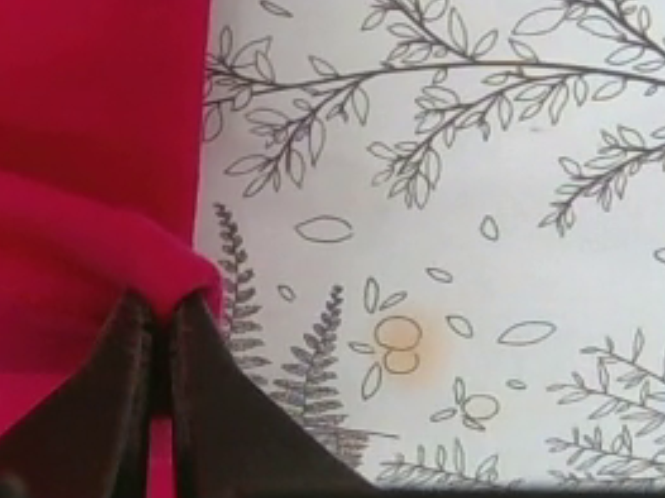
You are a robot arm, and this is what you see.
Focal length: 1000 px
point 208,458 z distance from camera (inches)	3.3
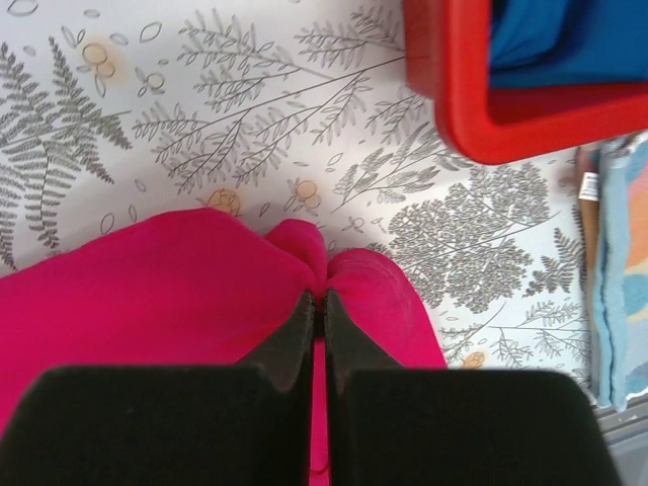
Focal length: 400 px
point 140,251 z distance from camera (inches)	7.5
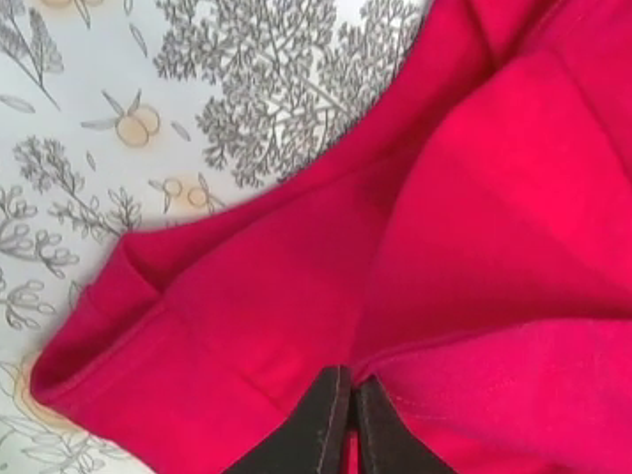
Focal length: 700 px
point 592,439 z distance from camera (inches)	10.3
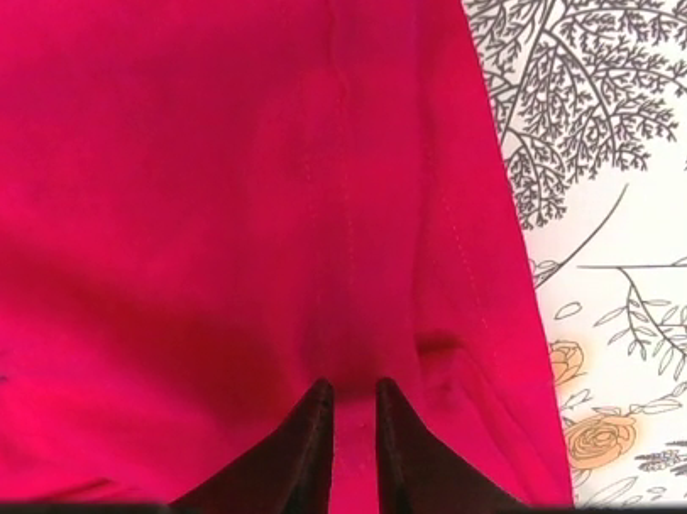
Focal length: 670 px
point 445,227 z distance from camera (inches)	5.8
